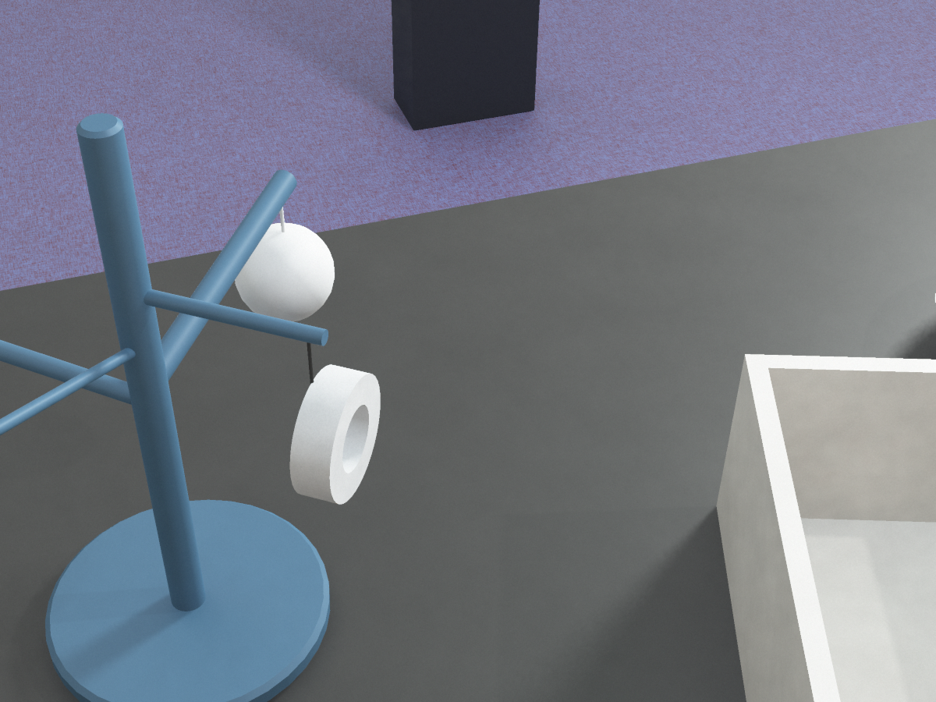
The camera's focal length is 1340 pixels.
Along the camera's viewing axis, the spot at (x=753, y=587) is 69.6 centimetres out.
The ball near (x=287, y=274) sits 73.7 centimetres from the camera.
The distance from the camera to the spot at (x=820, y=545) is 78.5 centimetres.
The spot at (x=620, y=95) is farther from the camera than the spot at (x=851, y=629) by 224.6 centimetres.
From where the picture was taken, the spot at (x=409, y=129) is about 286.1 centimetres away.
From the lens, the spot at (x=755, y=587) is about 69.0 centimetres away.
